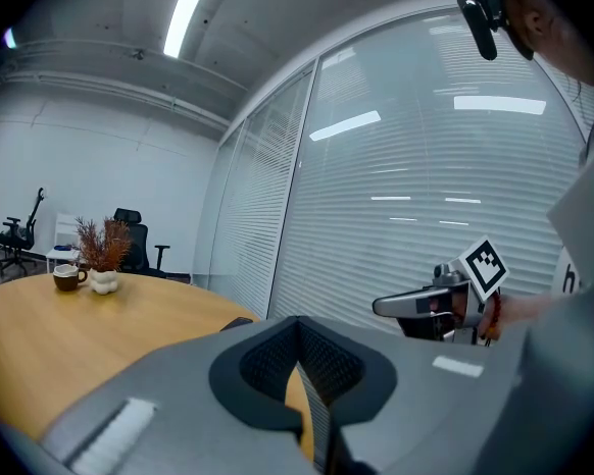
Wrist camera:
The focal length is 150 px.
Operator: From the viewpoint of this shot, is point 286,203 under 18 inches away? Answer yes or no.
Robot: no
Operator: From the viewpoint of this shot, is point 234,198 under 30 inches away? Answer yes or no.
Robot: no
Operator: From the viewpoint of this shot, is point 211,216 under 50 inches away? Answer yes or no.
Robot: no
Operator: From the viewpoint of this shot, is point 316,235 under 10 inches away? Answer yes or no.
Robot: no
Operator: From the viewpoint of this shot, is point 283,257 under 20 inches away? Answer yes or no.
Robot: no
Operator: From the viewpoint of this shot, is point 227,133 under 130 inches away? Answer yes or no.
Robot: yes
